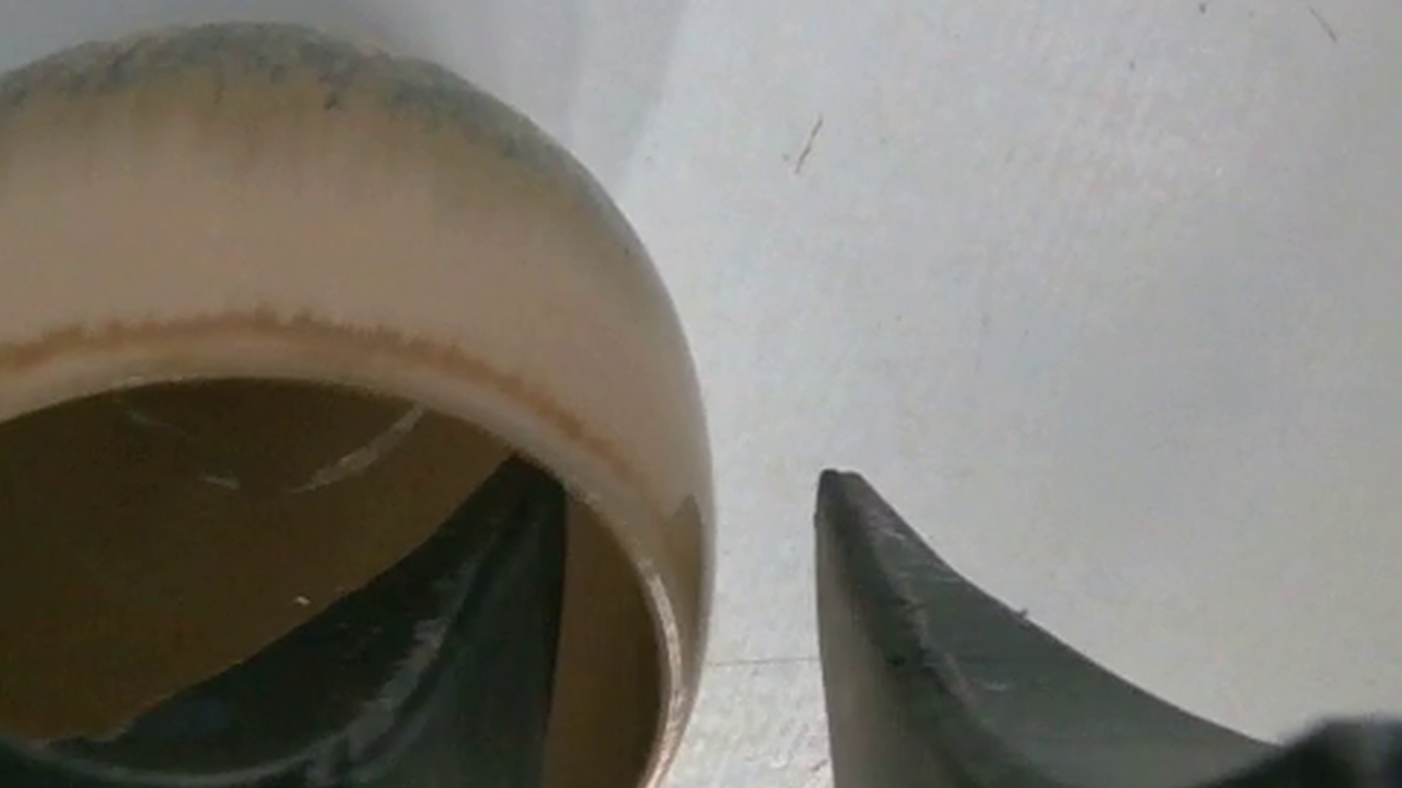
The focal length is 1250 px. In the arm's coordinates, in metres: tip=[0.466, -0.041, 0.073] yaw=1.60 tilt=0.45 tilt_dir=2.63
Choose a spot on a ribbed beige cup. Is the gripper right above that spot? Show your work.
Ribbed beige cup: pixel (227, 282)
Spot straight below the gripper: (685, 495)
Error right in the picture: about -0.043 m
Error up in the picture: about 0.045 m
Picture right, in the arm's axes = (cos(yaw), sin(yaw)) = (cos(1.60), sin(1.60)) = (-0.029, 1.000)
Picture up, in the arm's axes = (-sin(yaw), cos(yaw)) = (-1.000, -0.029)
Move = error right * picture right + error up * picture up = -0.043 * (-0.029, 1.000) + 0.045 * (-1.000, -0.029) = (-0.044, -0.044) m
Target = tip + move = (0.466, -0.041) + (-0.044, -0.044) = (0.422, -0.085) m
Distance to move = sqrt((-0.044)^2 + (-0.044)^2) = 0.062 m
Lined up (within 0.02 m)? 0.062 >= 0.02, so no
